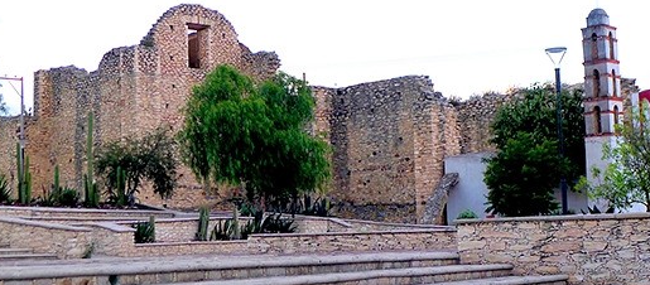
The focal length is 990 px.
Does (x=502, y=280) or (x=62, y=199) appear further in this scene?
(x=62, y=199)

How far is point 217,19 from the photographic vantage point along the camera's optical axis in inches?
1372

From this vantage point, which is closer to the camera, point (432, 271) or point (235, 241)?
point (432, 271)

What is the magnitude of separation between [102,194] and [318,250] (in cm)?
1686

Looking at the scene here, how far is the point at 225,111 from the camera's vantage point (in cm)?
2649

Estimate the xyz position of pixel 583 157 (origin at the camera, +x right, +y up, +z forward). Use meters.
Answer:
(7.32, -0.41, 28.11)

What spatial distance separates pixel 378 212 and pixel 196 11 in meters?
9.25

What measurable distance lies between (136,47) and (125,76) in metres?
1.03

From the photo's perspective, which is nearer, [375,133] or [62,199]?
[62,199]

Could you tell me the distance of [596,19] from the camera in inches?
978

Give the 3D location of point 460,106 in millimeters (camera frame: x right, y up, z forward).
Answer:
(4521, 1205, 33210)

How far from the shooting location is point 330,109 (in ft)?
114

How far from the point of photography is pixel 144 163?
29578 mm

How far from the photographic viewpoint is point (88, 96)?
1317 inches

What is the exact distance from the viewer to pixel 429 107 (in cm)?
3138

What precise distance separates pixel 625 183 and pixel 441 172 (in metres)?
10.1

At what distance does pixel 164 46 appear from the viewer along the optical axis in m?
32.7

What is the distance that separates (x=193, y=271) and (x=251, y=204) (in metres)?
18.6

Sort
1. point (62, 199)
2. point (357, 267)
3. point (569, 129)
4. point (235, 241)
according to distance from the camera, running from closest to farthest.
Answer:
point (357, 267), point (235, 241), point (62, 199), point (569, 129)

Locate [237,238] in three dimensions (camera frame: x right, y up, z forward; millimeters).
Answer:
(-1780, -1973, 20231)

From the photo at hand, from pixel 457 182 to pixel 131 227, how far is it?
14912mm

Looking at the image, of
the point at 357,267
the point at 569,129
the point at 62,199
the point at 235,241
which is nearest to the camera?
the point at 357,267

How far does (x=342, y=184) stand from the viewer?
1352 inches
